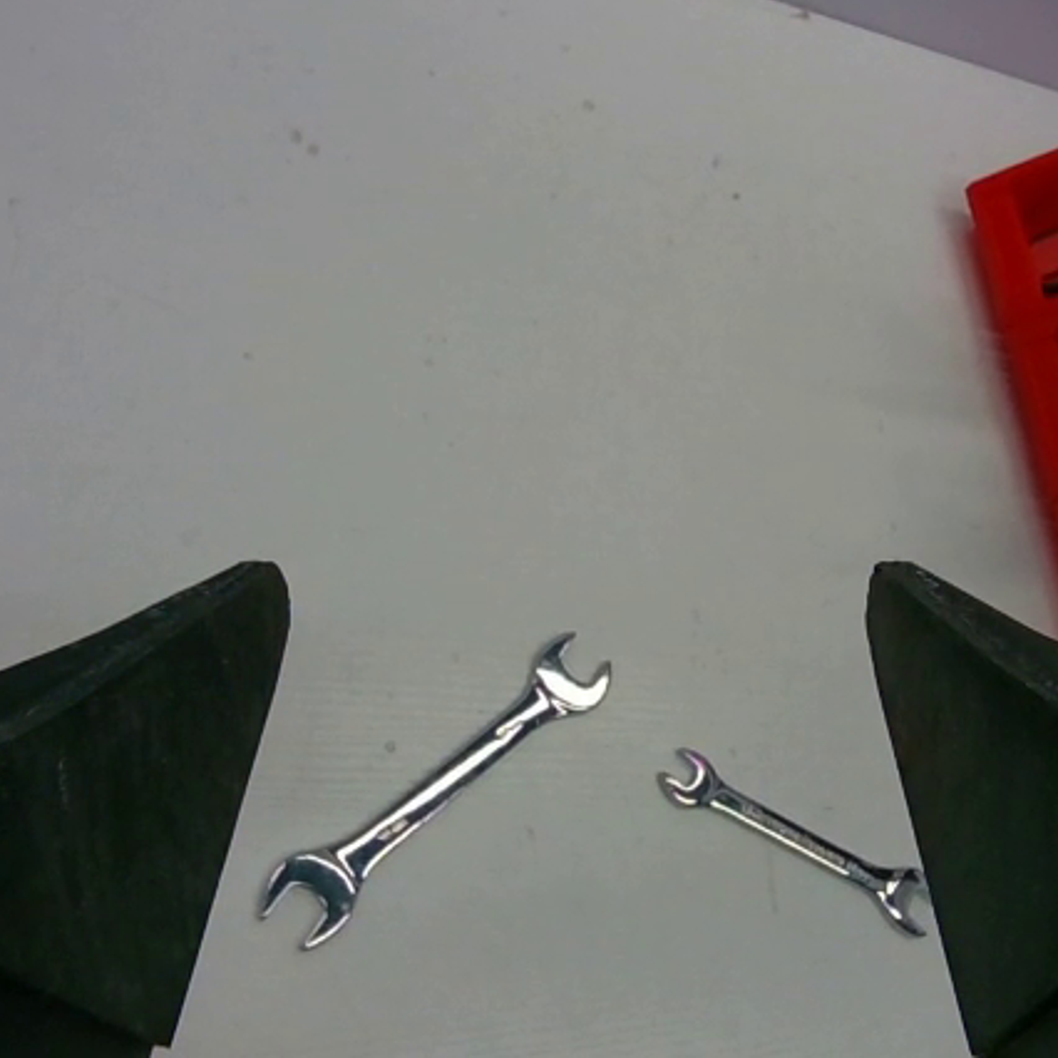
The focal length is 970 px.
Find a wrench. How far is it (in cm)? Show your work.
Position in the image: (701, 791)
Endpoints: (692, 778), (908, 899)
Size in pixels = sqrt((908 - 692)**2 + (899 - 778)**2) = 248 px
Real size ~ 11.8 cm
Depth = focal length * real size / size in pixels = 970 * 11.8 / 248 = 46.2 cm
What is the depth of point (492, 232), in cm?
52.3
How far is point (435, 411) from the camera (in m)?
0.465
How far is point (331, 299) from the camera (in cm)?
46.9
